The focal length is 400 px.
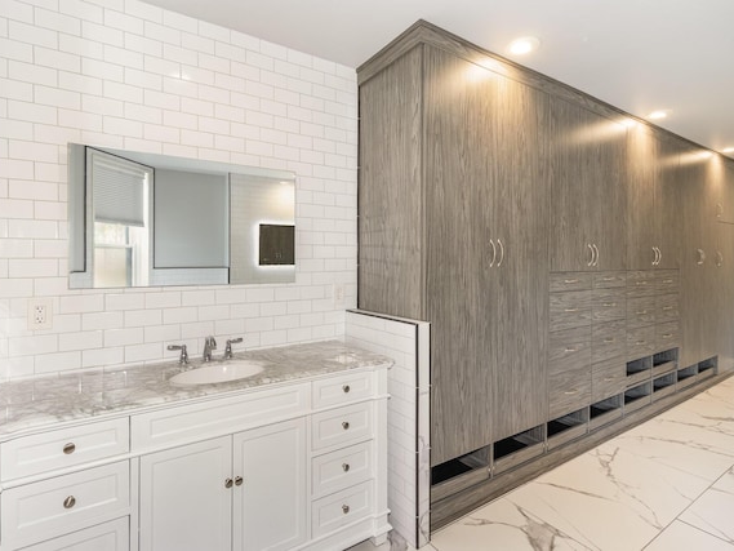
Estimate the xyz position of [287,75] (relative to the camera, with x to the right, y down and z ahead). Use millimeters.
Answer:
(-466, -1157, 2310)

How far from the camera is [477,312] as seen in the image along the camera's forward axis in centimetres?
232

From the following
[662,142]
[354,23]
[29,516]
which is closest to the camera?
[29,516]

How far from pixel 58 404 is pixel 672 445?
3.91m

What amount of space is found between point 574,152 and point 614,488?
2197mm

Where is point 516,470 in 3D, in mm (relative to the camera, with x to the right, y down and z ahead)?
(929, 1215, 2546)

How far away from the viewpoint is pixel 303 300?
2403 mm

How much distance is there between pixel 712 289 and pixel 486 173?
3.89m

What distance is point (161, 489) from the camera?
1.45 m

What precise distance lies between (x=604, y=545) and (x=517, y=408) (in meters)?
0.75

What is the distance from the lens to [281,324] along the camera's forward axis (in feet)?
7.63

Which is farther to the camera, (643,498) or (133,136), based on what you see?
(643,498)

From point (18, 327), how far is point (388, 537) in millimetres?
1989

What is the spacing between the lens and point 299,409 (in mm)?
1773

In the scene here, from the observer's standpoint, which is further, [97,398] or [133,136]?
[133,136]

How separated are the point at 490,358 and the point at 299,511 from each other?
132 centimetres

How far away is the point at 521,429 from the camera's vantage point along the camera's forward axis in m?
2.56

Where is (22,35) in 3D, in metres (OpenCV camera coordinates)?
(-1.44, -1.00, 1.62)

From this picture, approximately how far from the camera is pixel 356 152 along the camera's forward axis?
259 cm

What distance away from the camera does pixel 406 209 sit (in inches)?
86.2

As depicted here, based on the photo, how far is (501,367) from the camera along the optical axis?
2441 mm

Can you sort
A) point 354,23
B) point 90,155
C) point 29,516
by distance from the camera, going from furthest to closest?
point 354,23, point 90,155, point 29,516

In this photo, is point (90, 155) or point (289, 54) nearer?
point (90, 155)
